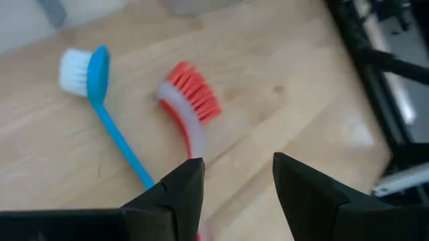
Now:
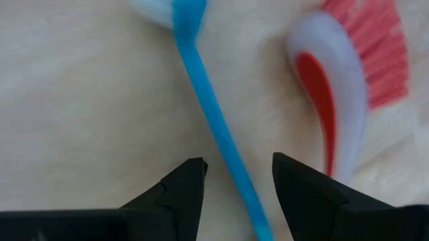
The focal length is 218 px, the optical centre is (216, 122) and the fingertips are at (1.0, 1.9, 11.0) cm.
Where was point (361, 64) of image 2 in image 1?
[189, 102]
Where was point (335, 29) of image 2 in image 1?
[172, 88]
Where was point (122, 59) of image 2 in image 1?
[57, 117]
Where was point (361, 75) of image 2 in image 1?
[191, 107]
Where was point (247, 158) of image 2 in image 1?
[144, 160]
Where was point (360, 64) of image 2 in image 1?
[189, 102]
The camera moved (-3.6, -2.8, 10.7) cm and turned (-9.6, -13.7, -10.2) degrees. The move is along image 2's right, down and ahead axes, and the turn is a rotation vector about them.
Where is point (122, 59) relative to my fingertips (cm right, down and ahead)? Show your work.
In image 1: (57, 117)
Lens distortion: small, but the parallax is too slight for a reliable depth
Depth by eye ≈ 9.7 cm
Right of the camera = (x - centre x) * depth / focal length = (122 - 216) * 9.7 / 218 = -4.2 cm
Down from the camera = (y - centre y) * depth / focal length = (59 - 122) * 9.7 / 218 = -2.8 cm
From the fingertips = (right, down, depth) - fingertips = (-4.2, -2.8, 9.7) - (1.0, 1.9, 11.0) = (-5.2, -4.7, -1.3) cm
If I closed now, would that point be between the fingertips? no
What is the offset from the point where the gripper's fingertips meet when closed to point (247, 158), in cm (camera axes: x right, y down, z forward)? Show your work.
In image 1: (144, 160)
Lens distortion: small
Without the rotation = (144, 160) rotated by (9.6, 13.7, 10.2) degrees = (197, 114)
Parallax in x = 197 - 247 = -50 px
Pixels from centre = 197 - 216 = -19 px
Depth = (focal length * move right - pixels from centre * move ahead) / parallax = (218 * (-3.6) - (-19) * 10.7) / (-50) = (-784.8 - (-203.3)) / (-50) = -581.5 / (-50) = 11.6 cm
Right of the camera = (x - centre x) * depth / focal length = (247 - 216) * 11.6 / 218 = 1.6 cm
Down from the camera = (y - centre y) * depth / focal length = (158 - 122) * 11.6 / 218 = 1.9 cm
From the fingertips = (right, down, depth) - fingertips = (1.6, 1.9, 11.6) - (1.0, 1.9, 11.0) = (0.6, 0.0, 0.6) cm
If I closed now, would that point be between the fingertips? maybe
